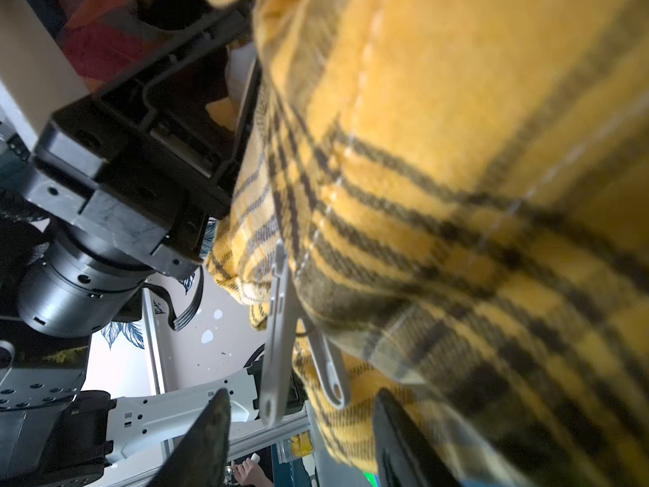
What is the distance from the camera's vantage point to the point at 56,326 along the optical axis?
14.7 cm

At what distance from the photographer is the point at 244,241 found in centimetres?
11.6

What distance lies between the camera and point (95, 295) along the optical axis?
14.2 cm

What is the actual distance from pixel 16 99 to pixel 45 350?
0.14 m

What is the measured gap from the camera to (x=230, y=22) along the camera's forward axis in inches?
4.13

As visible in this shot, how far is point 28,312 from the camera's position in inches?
5.59

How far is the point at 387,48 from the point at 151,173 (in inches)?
4.20

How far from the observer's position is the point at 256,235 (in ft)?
0.35

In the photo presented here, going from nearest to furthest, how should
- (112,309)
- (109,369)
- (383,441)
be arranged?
(383,441), (112,309), (109,369)

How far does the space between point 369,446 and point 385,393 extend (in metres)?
0.02

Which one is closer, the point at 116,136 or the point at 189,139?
the point at 116,136

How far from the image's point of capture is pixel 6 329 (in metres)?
0.14

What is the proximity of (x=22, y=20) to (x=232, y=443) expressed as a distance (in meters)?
0.84

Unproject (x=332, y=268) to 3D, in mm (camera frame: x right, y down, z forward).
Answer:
(1, 5, 62)

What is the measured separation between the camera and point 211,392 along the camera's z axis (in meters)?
0.40

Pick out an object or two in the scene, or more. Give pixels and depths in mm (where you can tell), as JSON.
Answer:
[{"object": "clothespin", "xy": [279, 324]}, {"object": "yellow plaid shirt", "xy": [461, 168], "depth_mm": 43}]

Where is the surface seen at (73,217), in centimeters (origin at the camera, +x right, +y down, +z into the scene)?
(-9.0, -0.9, 9.2)

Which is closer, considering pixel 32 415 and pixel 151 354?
pixel 32 415
